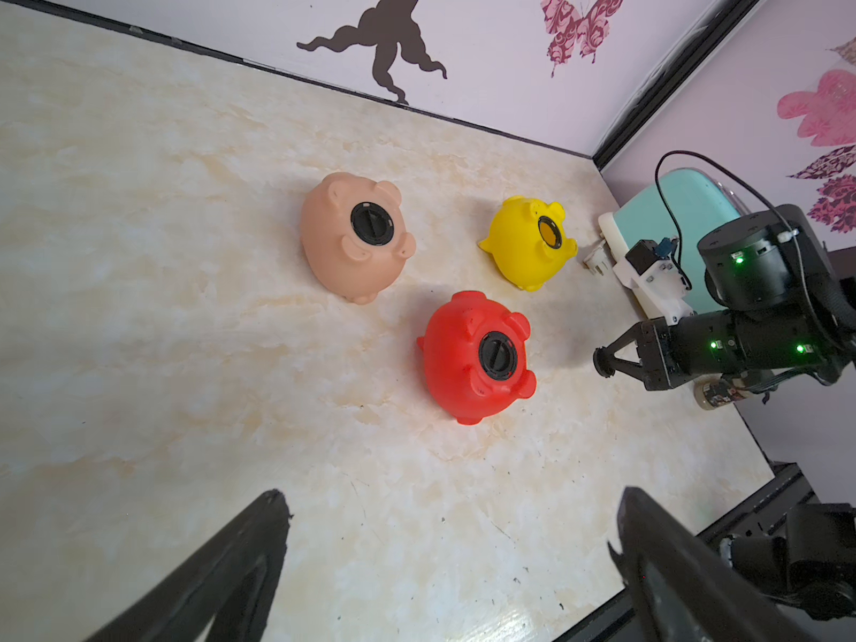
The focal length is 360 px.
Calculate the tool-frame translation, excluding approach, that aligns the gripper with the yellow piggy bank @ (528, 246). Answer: right by 102 mm, down by 54 mm
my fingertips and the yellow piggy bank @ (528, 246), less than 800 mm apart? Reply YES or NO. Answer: YES
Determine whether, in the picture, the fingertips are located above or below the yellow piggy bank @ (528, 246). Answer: below
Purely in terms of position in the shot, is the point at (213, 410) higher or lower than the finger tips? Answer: higher
